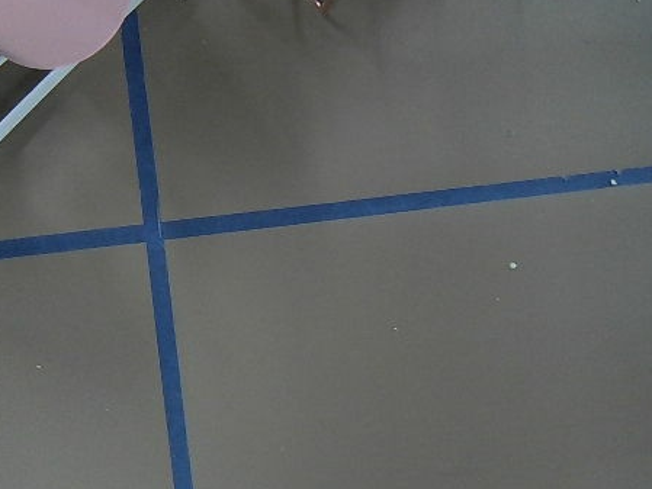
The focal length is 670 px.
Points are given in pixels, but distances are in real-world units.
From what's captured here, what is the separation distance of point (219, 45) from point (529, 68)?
0.176 meters

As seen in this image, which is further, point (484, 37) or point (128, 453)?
point (484, 37)

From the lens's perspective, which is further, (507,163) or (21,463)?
(507,163)

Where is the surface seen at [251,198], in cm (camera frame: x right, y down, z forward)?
(-4.0, -2.5, 36.6)

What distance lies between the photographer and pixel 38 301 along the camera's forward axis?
0.348 metres

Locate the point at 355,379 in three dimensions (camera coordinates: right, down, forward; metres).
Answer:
(0.016, 0.074, 0.372)

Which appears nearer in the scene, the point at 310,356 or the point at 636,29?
the point at 310,356

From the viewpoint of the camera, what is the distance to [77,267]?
1.154 feet

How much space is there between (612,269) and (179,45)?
275 mm

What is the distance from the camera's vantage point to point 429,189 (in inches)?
15.03

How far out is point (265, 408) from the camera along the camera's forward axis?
1.194ft

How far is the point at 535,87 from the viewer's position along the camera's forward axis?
1.289 ft

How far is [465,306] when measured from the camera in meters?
0.383

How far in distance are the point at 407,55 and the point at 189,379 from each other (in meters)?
0.216

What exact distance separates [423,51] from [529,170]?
0.297 ft

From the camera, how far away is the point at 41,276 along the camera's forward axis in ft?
1.144

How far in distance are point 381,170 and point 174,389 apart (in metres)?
0.165

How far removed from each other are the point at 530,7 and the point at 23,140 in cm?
29.1

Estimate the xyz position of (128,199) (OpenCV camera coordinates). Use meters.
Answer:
(-0.106, -0.024, 0.357)

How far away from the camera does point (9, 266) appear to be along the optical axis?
1.137 feet

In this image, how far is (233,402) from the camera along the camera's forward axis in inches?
14.23
